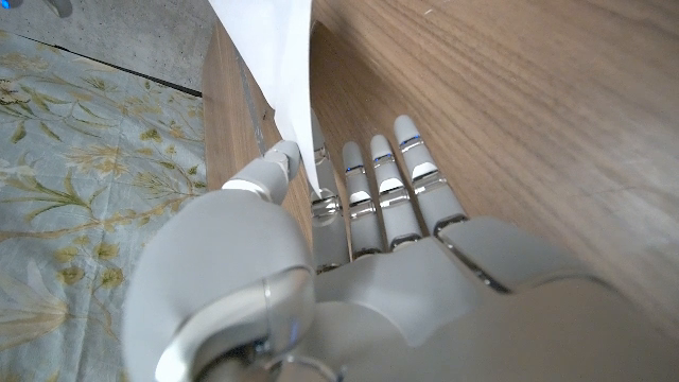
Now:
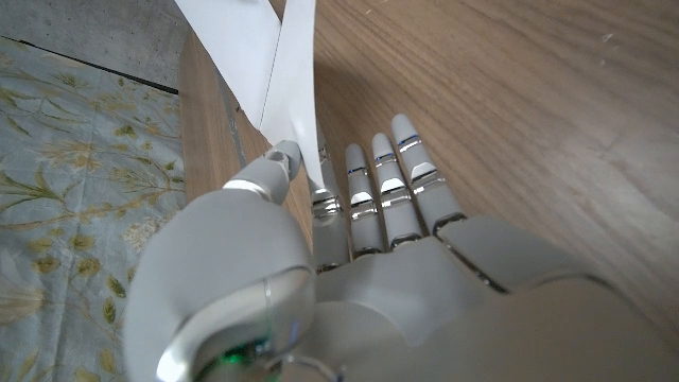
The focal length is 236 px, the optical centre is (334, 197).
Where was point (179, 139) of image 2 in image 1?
[202, 143]
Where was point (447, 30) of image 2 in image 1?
[550, 34]
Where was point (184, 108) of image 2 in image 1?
[207, 111]
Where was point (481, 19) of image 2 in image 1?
[610, 20]
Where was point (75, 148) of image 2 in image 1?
[103, 152]
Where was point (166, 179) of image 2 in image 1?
[188, 185]
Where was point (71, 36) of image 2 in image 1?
[102, 40]
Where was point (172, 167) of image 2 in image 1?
[195, 171]
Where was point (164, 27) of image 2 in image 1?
[190, 29]
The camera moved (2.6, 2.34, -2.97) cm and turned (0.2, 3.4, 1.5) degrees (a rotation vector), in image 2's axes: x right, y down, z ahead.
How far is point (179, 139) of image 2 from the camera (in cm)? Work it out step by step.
Match in image 1: (202, 143)
Lens distortion: small
With the camera's turn undone = (202, 143) rotated by (-0.2, -3.4, -1.5) degrees = (182, 146)
Shift in y = 146 - 139 = 7 px, too small to triangulate
Estimated depth ~ 70.3 cm
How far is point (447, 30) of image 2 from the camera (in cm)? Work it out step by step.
Match in image 1: (550, 34)
Lens distortion: small, but non-square pixels can throw off triangulation
Estimated depth ~ 15.7 cm
